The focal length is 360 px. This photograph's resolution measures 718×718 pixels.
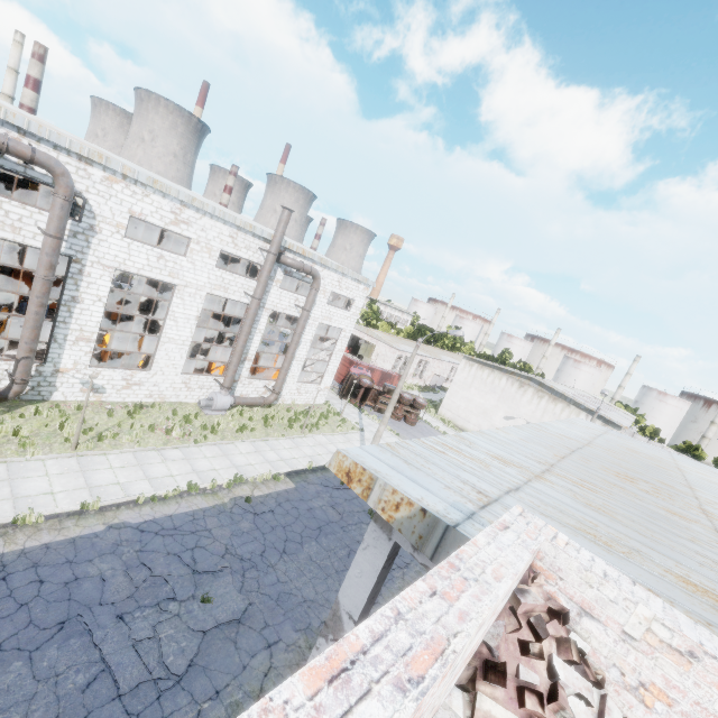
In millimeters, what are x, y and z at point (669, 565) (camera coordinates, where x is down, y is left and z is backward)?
(2414, -3618, -4188)

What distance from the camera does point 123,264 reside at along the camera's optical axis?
16.9 m

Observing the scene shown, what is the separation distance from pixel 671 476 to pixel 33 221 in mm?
24156

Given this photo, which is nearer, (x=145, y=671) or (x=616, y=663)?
(x=616, y=663)

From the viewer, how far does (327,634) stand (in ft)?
15.7

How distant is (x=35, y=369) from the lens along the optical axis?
16156 mm

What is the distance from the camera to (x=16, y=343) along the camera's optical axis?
19938 mm

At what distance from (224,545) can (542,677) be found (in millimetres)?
13193

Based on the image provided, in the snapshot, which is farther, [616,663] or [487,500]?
[487,500]

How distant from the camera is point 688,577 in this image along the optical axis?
405cm

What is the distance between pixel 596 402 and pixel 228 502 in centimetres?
4943

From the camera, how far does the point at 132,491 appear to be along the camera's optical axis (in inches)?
536

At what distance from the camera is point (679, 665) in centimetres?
219

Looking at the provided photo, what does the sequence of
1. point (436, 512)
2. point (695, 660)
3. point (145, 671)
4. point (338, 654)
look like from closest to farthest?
point (338, 654) → point (695, 660) → point (436, 512) → point (145, 671)

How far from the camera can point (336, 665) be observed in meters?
1.19

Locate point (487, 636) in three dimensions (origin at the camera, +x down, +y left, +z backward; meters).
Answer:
(1.78, -0.82, -2.30)

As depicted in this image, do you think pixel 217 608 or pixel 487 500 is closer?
pixel 487 500

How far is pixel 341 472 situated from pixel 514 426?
300 inches

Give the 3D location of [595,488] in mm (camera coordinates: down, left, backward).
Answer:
(2355, -4291, -6523)

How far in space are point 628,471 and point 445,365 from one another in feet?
177

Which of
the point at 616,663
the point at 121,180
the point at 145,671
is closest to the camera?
the point at 616,663

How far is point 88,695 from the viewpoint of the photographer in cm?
779

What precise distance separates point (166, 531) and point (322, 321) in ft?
58.4
